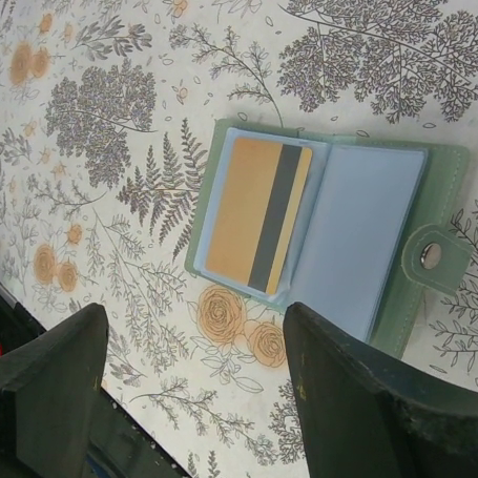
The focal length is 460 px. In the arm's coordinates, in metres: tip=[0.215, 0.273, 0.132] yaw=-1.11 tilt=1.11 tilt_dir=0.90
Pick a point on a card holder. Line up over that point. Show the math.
Card holder: at (368, 242)
Going straight down, the gripper lands at: (332, 303)
Error right in the picture ~ 0.019 m
Error up in the picture ~ 0.030 m
Picture right, in the arm's axes = (cos(yaw), sin(yaw)) = (cos(-1.11), sin(-1.11)) = (0.445, -0.896)
Picture up, in the arm's axes = (-sin(yaw), cos(yaw)) = (0.896, 0.445)
Move = error right * picture right + error up * picture up = 0.019 * (0.445, -0.896) + 0.030 * (0.896, 0.445) = (0.035, -0.004) m
New position = tip + move = (0.215, 0.273) + (0.035, -0.004) = (0.250, 0.269) m
Distance to move = sqrt(0.035**2 + (-0.004)**2) = 0.035 m
Lined up before moving (within 0.02 m)? 0.035 >= 0.02, so no
